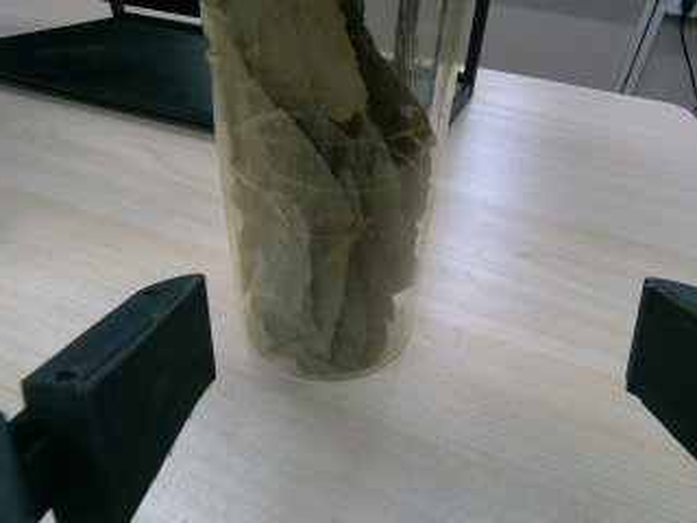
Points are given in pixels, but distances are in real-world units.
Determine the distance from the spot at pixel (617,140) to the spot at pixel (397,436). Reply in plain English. From the spot at pixel (617,140) to the spot at pixel (397,436) it is 32.5 cm.
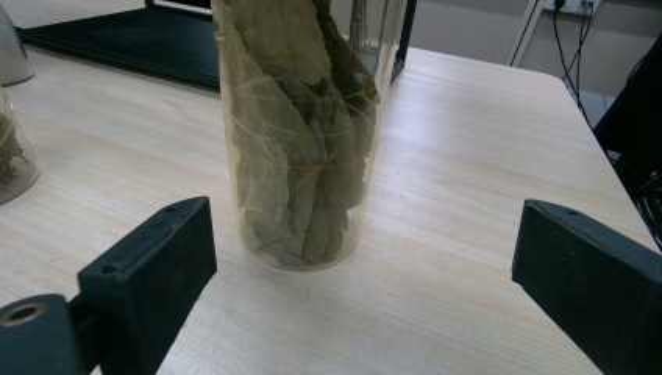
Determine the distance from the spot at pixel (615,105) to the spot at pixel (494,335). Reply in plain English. From the spot at pixel (615,105) to the spot at pixel (494,335) it is 135.5 cm.
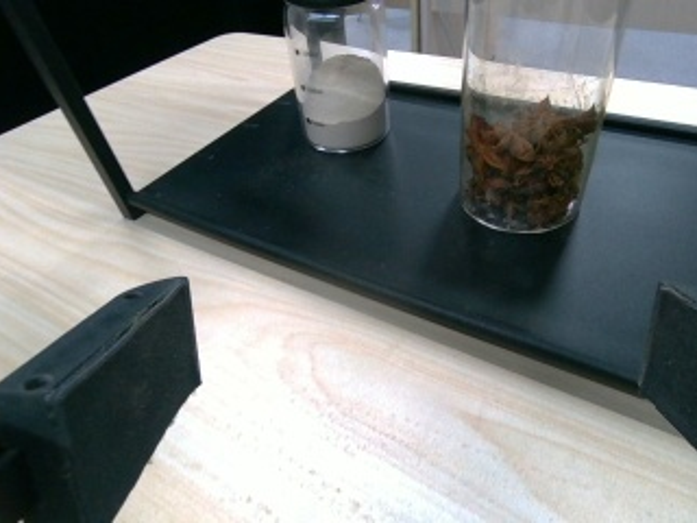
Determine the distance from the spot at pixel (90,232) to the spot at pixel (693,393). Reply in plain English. From the spot at pixel (90,232) to the spot at pixel (693,393) it is 30.4 cm.
